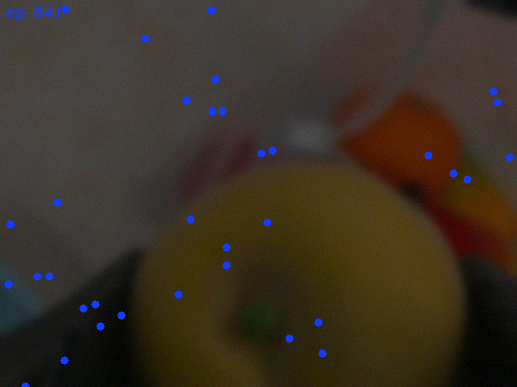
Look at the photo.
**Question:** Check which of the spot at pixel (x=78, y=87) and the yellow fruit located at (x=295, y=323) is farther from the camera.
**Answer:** the spot at pixel (x=78, y=87)

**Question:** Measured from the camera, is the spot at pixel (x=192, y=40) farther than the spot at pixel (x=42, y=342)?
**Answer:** yep

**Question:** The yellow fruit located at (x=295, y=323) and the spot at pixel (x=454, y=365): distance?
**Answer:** about 2.7 cm

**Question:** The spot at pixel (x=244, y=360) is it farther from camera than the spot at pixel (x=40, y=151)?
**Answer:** nope

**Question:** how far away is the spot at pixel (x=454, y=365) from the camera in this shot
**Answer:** about 10.9 cm

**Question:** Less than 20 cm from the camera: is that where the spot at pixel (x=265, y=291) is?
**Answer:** yep

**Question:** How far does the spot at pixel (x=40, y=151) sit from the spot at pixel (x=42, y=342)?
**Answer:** about 37.2 cm

